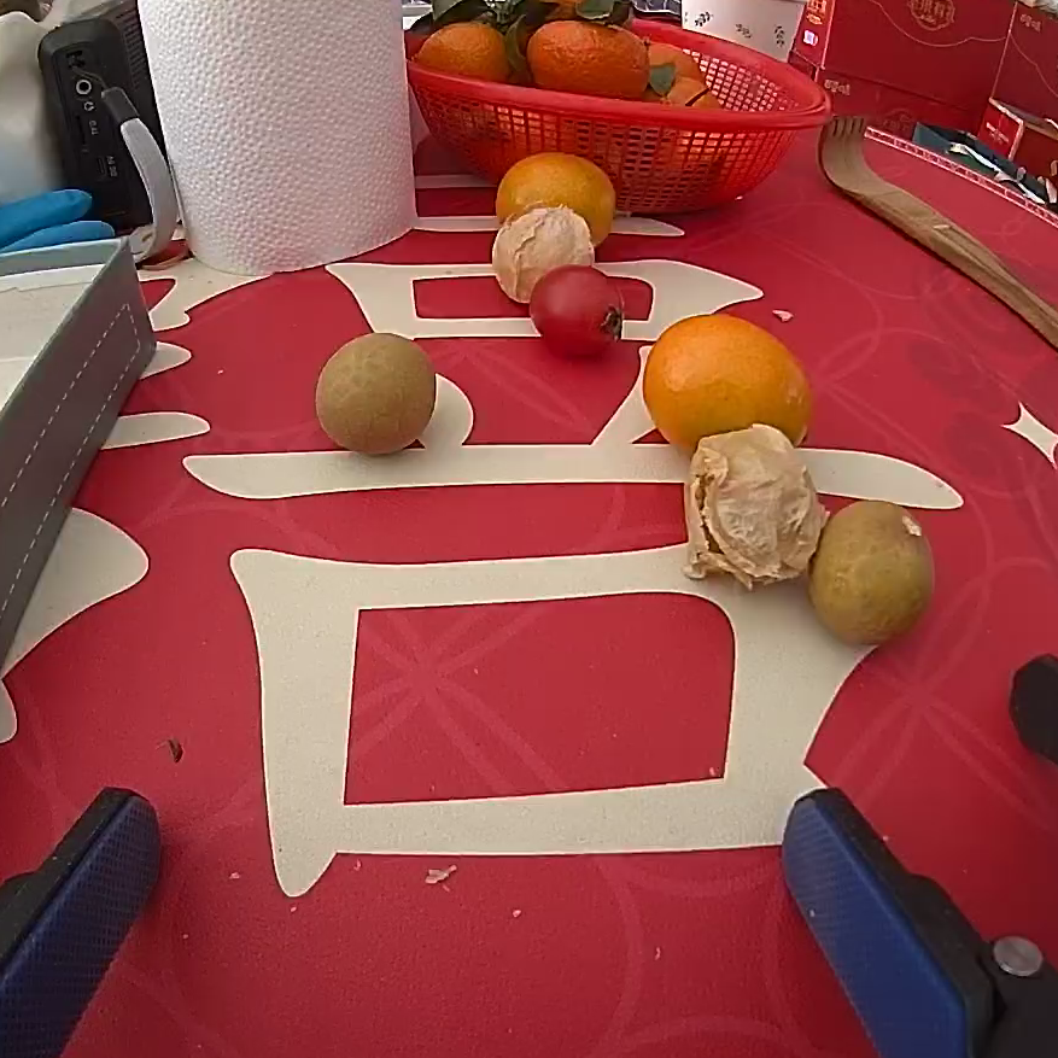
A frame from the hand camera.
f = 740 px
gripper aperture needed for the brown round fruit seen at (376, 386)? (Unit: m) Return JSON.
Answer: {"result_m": 0.025}
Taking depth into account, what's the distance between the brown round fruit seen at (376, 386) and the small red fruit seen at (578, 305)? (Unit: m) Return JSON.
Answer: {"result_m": 0.057}
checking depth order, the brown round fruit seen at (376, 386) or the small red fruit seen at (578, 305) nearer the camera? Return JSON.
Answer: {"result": "brown round fruit"}
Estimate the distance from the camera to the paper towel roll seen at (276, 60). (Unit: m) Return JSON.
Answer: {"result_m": 0.156}
